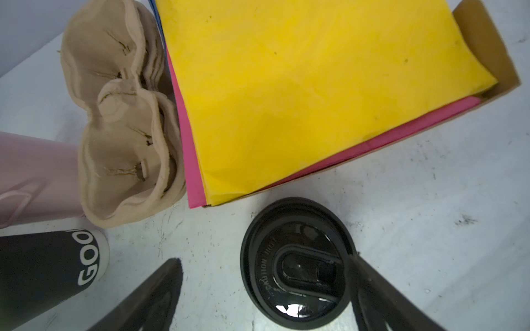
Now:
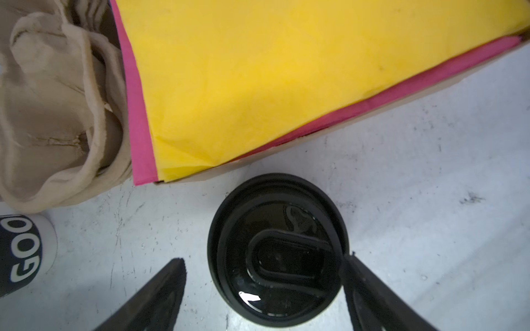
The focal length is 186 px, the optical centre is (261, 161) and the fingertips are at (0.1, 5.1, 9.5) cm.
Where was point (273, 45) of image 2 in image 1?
[292, 102]
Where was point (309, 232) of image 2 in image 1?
[323, 247]
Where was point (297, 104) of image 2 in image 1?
[311, 147]
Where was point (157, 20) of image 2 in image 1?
[204, 83]
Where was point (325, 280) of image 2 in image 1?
[337, 288]
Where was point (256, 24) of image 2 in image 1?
[278, 87]
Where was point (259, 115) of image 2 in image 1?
[281, 155]
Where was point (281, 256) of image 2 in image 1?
[301, 267]
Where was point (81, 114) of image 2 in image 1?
[136, 148]
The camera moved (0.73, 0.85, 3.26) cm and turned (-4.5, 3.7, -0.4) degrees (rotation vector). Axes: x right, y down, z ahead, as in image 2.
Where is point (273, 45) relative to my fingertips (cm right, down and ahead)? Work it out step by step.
Same point in image 1: (292, 102)
Lens distortion: small
With the camera's turn undone = (292, 102) rotated by (4.5, -3.7, 0.4) degrees = (281, 86)
Shift in y = 86 - 45 = 41 px
Pixels from centre = 86 - 161 = -75 px
Depth = (focal length * move down - pixels from centre * move ahead) / shift = (186 * 0.85 - (-75) * 3.26) / 41 = (158.1 - (-244.5)) / 41 = 402.6 / 41 = 9.8 cm
Right of the camera: about 0.6 cm
Down from the camera: about -5.7 cm
From the fingertips = (right, down, depth) - fingertips = (0.6, -5.7, 9.8) - (0.1, 5.1, 9.5) = (0.5, -10.8, 0.3) cm
Between the fingers? no
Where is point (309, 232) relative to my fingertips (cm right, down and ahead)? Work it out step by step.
Same point in image 1: (323, 247)
Lens distortion: small
With the camera's turn undone = (323, 247) rotated by (4.5, -3.7, 0.4) degrees = (308, 229)
Shift in y = 229 - 232 = -3 px, too small to triangulate
Estimated depth: about 11.1 cm
Right of the camera: about 2.9 cm
Down from the camera: about 3.9 cm
From the fingertips = (right, down, depth) - fingertips = (2.9, 3.9, 11.1) - (0.1, 5.1, 9.5) = (2.8, -1.2, 1.6) cm
Between the fingers? no
